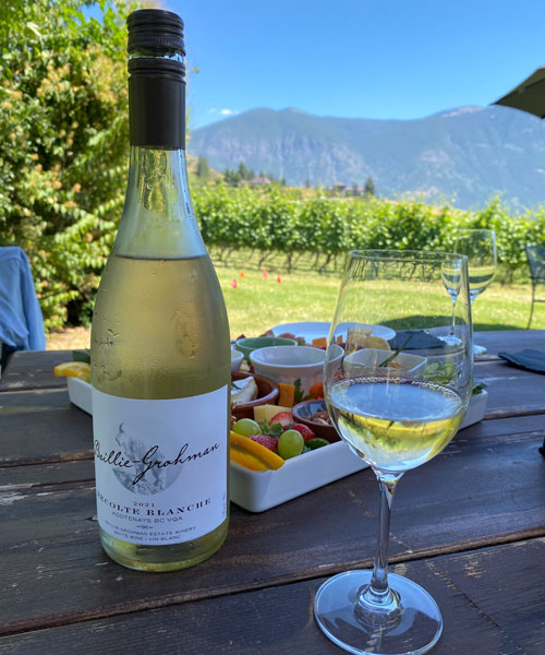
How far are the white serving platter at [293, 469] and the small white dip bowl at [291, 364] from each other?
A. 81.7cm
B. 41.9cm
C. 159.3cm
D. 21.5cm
D.
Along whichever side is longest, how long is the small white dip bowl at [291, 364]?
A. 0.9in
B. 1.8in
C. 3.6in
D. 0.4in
C.
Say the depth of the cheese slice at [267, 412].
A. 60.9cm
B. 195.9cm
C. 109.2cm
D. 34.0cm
A.
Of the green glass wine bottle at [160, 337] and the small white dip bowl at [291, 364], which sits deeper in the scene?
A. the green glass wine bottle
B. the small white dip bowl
B.
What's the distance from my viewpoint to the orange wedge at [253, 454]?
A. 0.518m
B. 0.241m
A.
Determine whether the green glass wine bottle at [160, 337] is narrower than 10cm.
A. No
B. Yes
B.
